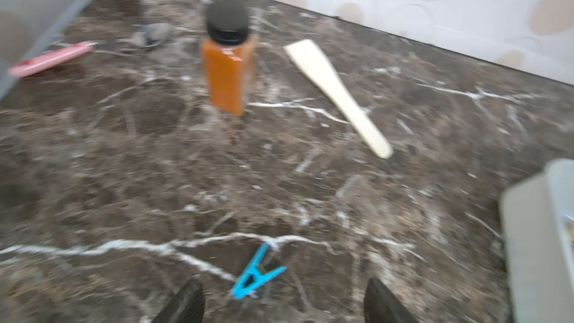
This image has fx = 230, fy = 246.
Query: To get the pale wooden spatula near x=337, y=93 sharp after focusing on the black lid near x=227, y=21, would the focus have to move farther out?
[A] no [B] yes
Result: [B] yes
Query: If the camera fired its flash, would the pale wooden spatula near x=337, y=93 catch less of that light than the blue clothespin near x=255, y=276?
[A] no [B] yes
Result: [B] yes
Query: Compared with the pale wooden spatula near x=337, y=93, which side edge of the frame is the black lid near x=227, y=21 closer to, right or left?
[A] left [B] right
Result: [A] left
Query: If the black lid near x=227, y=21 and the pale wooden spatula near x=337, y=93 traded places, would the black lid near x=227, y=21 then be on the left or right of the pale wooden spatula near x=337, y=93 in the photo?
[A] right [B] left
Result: [A] right
